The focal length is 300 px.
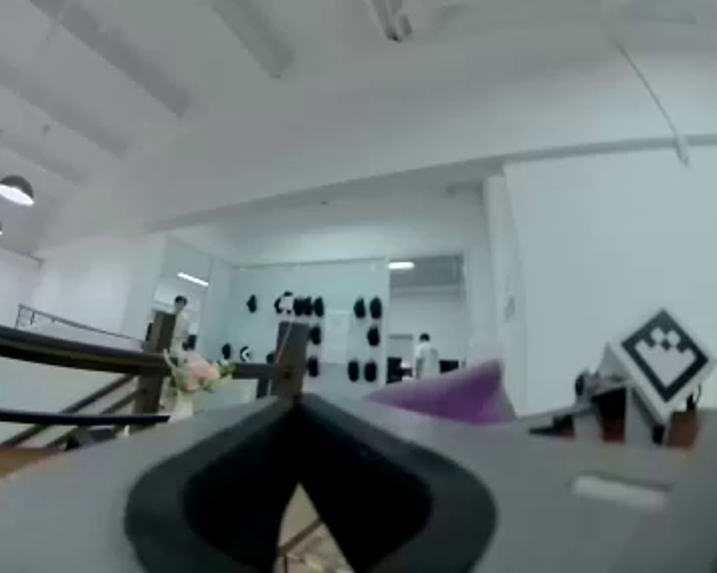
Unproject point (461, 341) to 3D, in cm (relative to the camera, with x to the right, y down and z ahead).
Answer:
(165.0, 89.2, 495.4)

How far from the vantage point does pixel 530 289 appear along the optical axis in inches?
76.42

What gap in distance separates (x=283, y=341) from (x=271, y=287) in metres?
3.152

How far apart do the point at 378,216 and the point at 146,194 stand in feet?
11.562

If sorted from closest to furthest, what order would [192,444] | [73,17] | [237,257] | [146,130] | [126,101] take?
1. [192,444]
2. [73,17]
3. [126,101]
4. [146,130]
5. [237,257]

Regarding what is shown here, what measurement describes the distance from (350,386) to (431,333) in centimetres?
154.9

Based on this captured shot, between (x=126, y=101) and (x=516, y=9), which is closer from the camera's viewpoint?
(x=516, y=9)

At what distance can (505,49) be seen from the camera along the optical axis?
2267mm

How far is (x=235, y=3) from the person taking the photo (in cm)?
209.4

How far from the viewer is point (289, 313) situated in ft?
17.052

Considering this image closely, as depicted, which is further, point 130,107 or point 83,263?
point 83,263

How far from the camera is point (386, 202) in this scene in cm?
500.5

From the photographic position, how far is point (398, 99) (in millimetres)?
2375

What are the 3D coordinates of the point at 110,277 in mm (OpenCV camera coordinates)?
(-3398, -46, 3337)

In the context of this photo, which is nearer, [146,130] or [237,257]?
[146,130]

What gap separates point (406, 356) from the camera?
16.704 ft

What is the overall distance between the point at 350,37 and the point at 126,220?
3466 millimetres

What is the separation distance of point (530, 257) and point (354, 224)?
3.405m

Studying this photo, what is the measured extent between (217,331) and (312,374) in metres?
1.940

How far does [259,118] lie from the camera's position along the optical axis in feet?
9.138

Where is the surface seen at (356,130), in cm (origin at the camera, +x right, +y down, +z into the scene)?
(2.3, -131.1, 238.6)

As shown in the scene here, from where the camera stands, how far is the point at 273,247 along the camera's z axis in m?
5.281

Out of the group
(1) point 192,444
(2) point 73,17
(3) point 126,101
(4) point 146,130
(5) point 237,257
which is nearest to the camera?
(1) point 192,444
